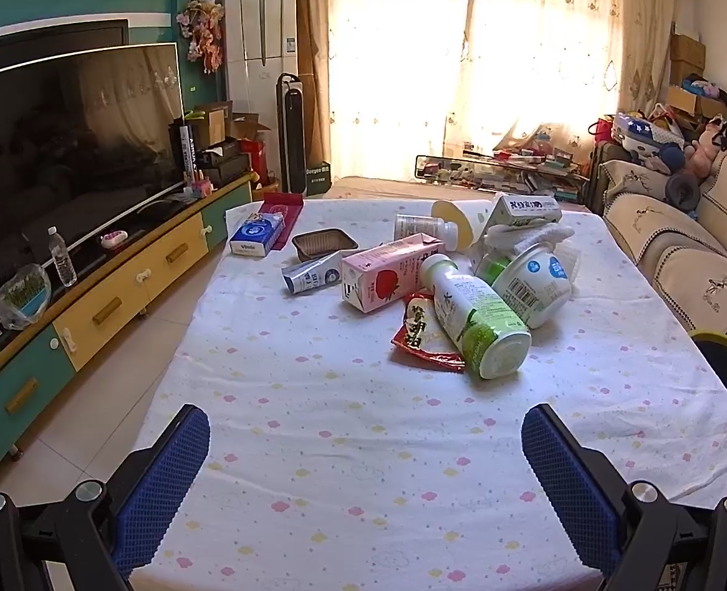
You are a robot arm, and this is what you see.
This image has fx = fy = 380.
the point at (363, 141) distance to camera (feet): 9
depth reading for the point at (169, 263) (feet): 5
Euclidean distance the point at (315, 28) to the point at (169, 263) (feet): 7
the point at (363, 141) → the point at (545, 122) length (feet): 5
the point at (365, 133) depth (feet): 9
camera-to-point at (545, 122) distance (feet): 8
